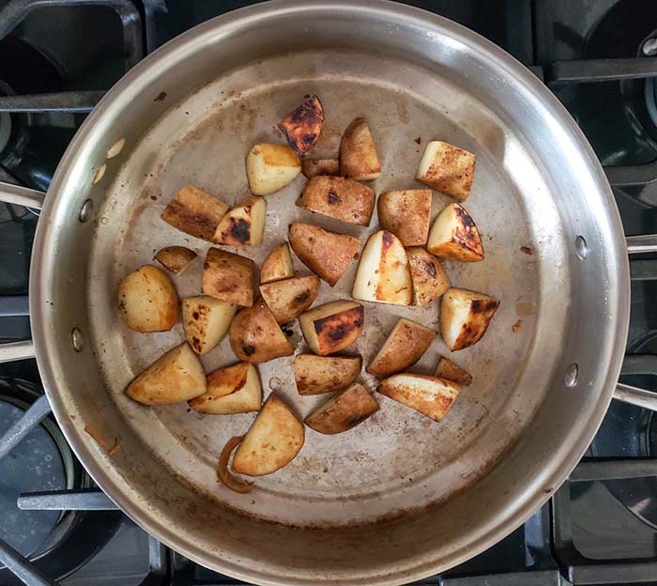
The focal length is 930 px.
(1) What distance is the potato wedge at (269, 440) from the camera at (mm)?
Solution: The camera is 478 mm from the potato wedge at (269, 440).
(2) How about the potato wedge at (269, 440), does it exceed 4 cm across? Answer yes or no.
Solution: No
